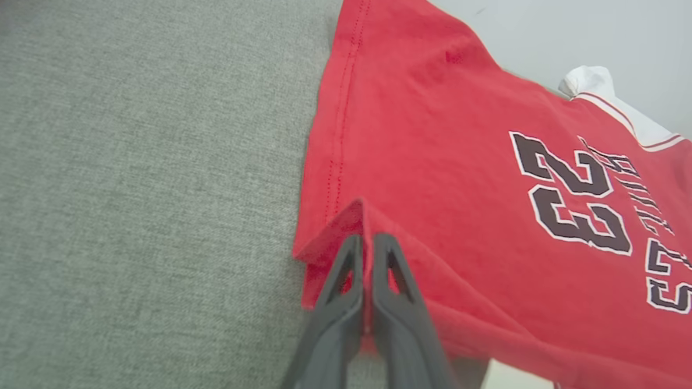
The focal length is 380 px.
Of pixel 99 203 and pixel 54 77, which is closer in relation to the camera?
pixel 99 203

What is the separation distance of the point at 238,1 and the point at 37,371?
0.242 m

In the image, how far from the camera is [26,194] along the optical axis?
135 millimetres

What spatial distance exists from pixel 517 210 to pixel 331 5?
0.223 meters

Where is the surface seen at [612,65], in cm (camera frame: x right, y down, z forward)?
(41.7, -20.2, 58.3)

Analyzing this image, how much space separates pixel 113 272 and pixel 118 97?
0.279ft

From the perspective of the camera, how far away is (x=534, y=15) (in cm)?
54.1

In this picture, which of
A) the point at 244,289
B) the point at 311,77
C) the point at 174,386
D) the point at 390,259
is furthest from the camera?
the point at 311,77

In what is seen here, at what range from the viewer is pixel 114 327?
0.120 metres

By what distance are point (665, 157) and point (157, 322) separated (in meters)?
0.481

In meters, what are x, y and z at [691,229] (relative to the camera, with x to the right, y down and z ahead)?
(0.305, 0.029, 0.307)

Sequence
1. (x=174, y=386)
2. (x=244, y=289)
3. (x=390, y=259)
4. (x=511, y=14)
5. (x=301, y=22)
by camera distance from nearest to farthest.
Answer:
1. (x=390, y=259)
2. (x=174, y=386)
3. (x=244, y=289)
4. (x=301, y=22)
5. (x=511, y=14)

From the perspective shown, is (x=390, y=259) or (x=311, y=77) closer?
(x=390, y=259)

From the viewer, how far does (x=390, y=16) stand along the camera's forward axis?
27.2cm

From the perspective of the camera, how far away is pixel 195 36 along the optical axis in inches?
8.68

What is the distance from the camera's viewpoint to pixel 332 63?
0.246m

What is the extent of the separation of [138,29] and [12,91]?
0.072 meters

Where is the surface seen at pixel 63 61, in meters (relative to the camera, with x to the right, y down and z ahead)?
(-0.126, -0.059, 0.177)

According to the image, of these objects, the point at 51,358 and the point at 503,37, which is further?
the point at 503,37

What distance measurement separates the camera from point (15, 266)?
121mm

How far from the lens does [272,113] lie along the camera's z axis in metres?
0.200

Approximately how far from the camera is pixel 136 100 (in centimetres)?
17.7
